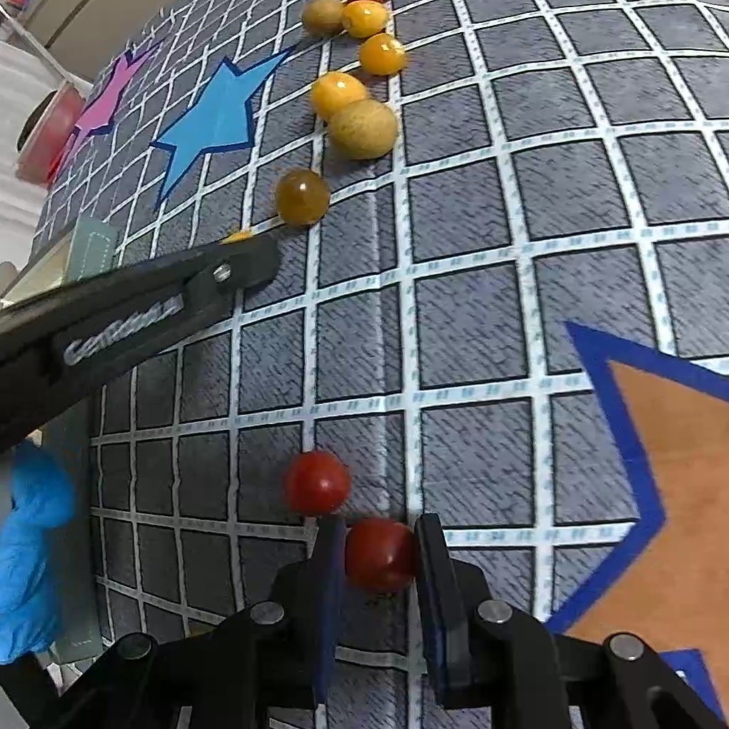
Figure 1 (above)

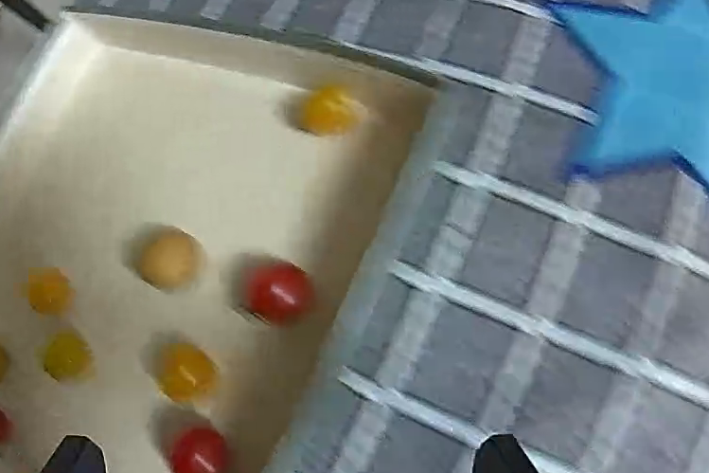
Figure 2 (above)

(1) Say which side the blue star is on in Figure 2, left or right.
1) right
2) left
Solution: 1
